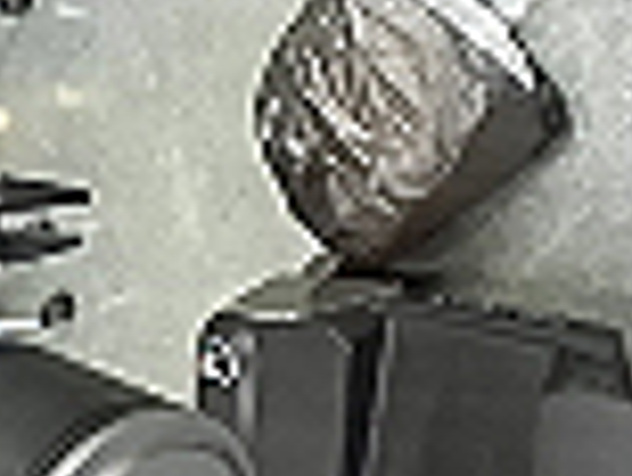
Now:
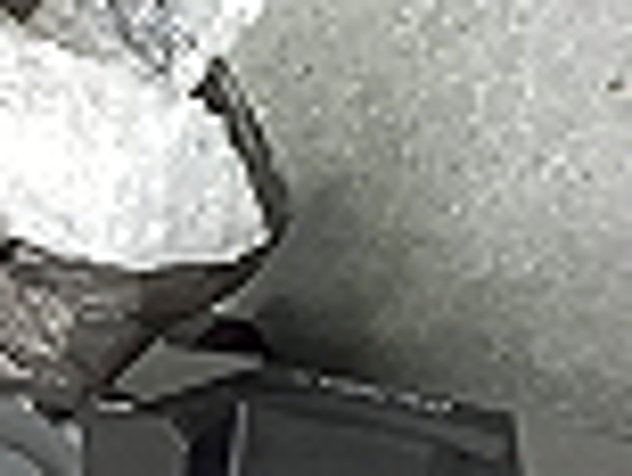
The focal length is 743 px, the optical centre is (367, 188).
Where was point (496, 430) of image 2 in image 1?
[607, 338]
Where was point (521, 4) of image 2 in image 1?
out of view
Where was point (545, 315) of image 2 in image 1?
out of view
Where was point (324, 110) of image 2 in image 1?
hidden
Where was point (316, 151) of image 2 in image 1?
hidden
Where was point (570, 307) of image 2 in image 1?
out of view
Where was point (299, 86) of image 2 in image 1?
hidden
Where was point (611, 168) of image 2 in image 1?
out of view
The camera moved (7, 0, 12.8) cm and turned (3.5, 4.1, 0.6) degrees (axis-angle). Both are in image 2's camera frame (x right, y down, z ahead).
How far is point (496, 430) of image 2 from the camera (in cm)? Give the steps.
Same point in image 1: (607, 338)
Lens distortion: small
Corrected for the turn = (607, 338) rotated by (-3.5, -4.1, -0.6) degrees = (554, 380)
Disparity in x = 554 - 496 = 58 px
Pixels from centre = 554 - 367 = 187 px
Depth = (focal length * move right - pixels from centre * move ahead) / disparity = (743 * 7 - 187 * 12.8) / 58 = (5201 - 2393.6) / 58 = 2807.4 / 58 = 48.4 cm
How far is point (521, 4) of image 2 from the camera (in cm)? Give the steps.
Same point in image 1: out of view, so can't triangulate
Depth ~ 63.8 cm
